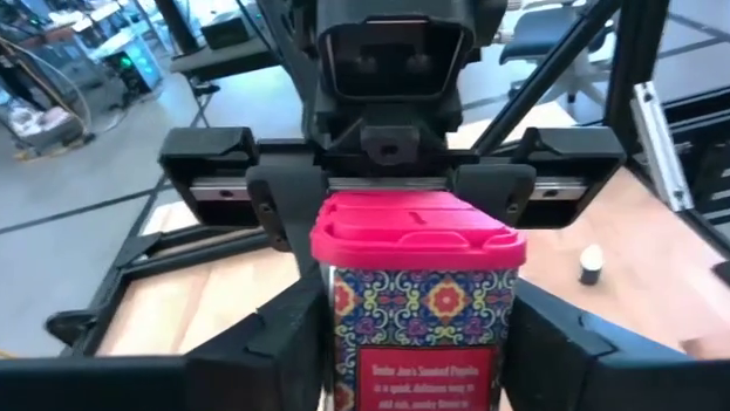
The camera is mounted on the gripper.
> camera to the spot at (537, 382) distance pls
Measure in centimeters. Reply in plain English.
Close to 7.3cm.
> What's the length of the vector from the spot at (510, 107) to the spot at (447, 302) (centimeters)? Reply in plain English.
It's about 46.6cm.
> how much deeper in the frame is the spot at (713, 18) than the spot at (464, 341)
Measure in centimeters. Reply in plain English.
Roughly 244.0cm farther from the camera.
> what depth is the spot at (442, 158) at
Measure in centimeters. Reply in plain English.
Maybe 15.9cm.
> Please verify whether the lens is less than 5cm from the spot at (396, 211).
Nope.
> Are the camera and the spot at (447, 302) separated by more than 3cm?
Yep.
> How far does the spot at (510, 107) lie from the point of view of this shot (centimeters)? Reply in plain English.
Maybe 48.5cm.
